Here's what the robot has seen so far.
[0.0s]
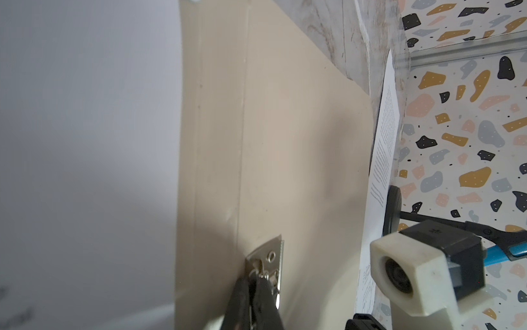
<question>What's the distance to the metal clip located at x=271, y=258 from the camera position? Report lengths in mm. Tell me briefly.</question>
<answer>Looks like 112mm.</answer>
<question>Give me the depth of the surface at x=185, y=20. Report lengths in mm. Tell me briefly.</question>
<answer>It's about 63mm away.</answer>
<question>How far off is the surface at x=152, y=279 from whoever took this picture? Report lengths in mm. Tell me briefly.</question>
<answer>Somewhere near 63mm.</answer>
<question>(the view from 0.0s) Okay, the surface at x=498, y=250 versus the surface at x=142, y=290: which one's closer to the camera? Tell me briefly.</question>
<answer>The surface at x=142, y=290, I think.</answer>
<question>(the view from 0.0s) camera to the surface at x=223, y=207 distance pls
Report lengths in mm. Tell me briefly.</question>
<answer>The surface at x=223, y=207 sits about 83mm away.</answer>
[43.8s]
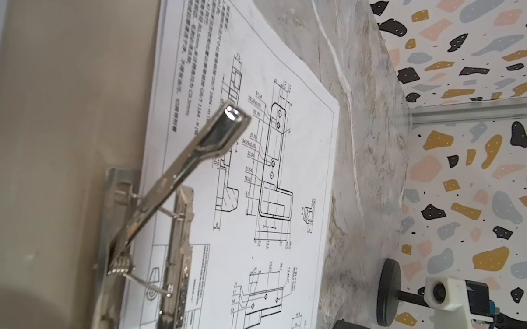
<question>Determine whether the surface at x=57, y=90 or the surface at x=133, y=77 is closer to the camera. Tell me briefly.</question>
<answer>It looks like the surface at x=57, y=90 is nearer.</answer>
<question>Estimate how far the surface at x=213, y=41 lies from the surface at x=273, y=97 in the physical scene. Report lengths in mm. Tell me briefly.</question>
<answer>Roughly 61mm in a straight line.</answer>
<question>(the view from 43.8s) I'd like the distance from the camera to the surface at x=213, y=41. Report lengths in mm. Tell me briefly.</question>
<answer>The surface at x=213, y=41 sits about 149mm away.</answer>
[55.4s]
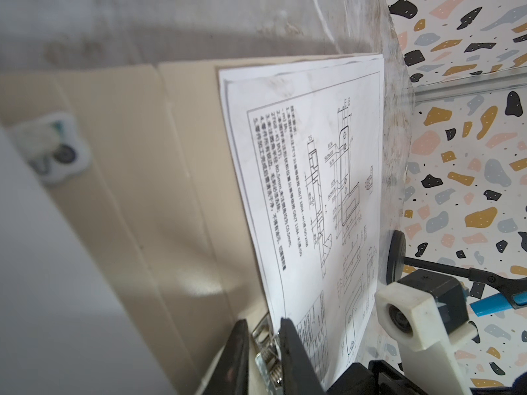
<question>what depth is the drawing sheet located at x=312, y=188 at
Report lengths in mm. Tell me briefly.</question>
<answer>That's 134mm.</answer>
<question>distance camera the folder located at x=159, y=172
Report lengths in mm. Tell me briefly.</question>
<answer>The depth is 62mm.</answer>
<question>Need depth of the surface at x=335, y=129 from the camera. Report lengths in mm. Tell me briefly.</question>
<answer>The surface at x=335, y=129 sits about 154mm away.</answer>
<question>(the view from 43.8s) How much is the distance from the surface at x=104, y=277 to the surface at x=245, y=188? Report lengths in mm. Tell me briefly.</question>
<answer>Best guess: 95mm.</answer>
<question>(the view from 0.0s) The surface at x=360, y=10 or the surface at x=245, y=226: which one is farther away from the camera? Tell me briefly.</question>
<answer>The surface at x=360, y=10, it's more distant.</answer>
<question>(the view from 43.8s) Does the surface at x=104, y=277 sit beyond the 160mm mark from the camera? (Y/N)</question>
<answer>N</answer>
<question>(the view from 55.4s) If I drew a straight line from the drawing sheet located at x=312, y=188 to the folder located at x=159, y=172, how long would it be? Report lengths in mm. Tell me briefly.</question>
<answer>Close to 93mm.</answer>
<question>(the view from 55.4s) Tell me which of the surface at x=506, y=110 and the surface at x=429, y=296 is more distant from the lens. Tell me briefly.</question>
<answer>The surface at x=506, y=110 is the more distant one.</answer>
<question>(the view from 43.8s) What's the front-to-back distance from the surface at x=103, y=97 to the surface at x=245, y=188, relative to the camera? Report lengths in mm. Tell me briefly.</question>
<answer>by 75mm</answer>
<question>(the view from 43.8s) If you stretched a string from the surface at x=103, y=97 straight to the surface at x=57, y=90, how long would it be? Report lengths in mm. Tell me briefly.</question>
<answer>Around 15mm.</answer>
